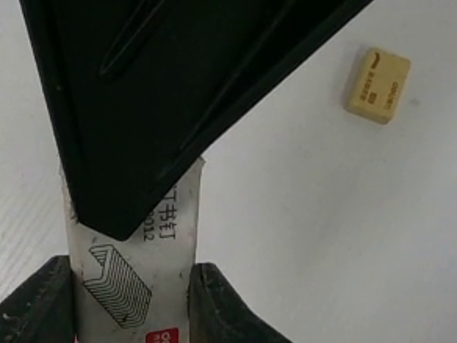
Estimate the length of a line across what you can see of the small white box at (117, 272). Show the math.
Actual span ≈ 2.6 cm
Opposite edges: (74, 275), (191, 268)
Span in pixels = √((191 − 74)² + (275 − 268)²) = 117 px
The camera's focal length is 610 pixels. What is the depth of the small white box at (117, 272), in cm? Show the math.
Depth = focal length × actual span / span in pixels = 610 × 2.6 / 117 = 13.6 cm
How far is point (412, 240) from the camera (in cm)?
29.8
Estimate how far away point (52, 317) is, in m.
0.111
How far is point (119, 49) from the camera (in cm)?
10.2
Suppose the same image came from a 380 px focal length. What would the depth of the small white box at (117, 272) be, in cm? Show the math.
Depth = focal length × actual span / span in pixels = 380 × 2.6 / 117 = 8.4 cm
